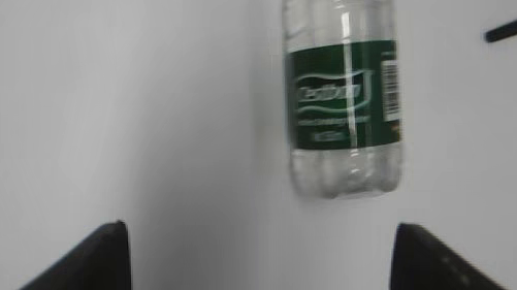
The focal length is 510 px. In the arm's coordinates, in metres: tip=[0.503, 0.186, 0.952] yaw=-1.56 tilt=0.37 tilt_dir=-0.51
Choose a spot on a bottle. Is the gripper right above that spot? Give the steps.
Bottle: pixel (338, 24)
Where the gripper would land: (195, 165)
Gap right in the image: about 0.068 m
Gap up in the image: about 0.076 m
Image right, in the arm's axes = (cos(yaw), sin(yaw)) = (cos(-1.56), sin(-1.56)) = (0.011, -1.000)
Image up, in the arm's axes = (-sin(yaw), cos(yaw)) = (1.000, 0.011)
Move = gap right * image right + gap up * image up = 0.068 * (0.011, -1.000) + 0.076 * (1.000, 0.011) = (0.077, -0.067) m
Goal = tip + move = (0.503, 0.186) + (0.077, -0.067) = (0.580, 0.119) m
Length of the move = sqrt(0.077^2 + (-0.067)^2) = 0.102 m
Lined up (within 0.02 m)? 0.102 >= 0.02, so no
